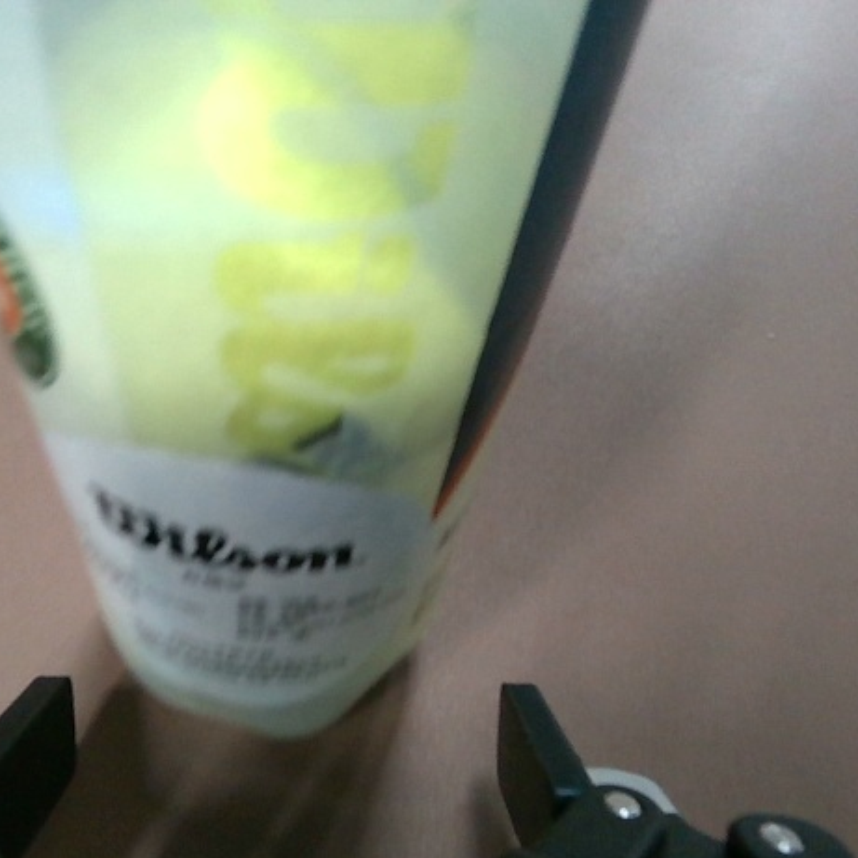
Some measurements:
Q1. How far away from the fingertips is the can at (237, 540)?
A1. 3.5 in.

